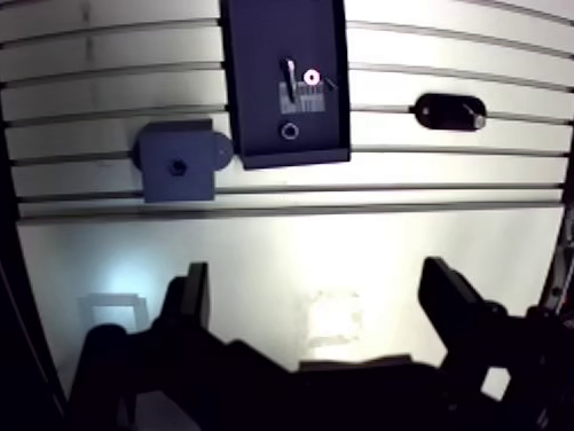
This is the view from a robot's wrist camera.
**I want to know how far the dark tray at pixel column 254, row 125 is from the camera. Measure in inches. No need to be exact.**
The depth is 19 inches.

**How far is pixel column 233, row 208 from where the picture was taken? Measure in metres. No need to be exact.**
Close to 0.53 metres.

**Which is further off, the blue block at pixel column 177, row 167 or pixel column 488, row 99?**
The more distant is pixel column 488, row 99.

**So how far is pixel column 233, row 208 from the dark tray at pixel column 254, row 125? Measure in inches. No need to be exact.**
It's about 4 inches.

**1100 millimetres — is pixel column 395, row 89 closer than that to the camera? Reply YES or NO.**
YES.

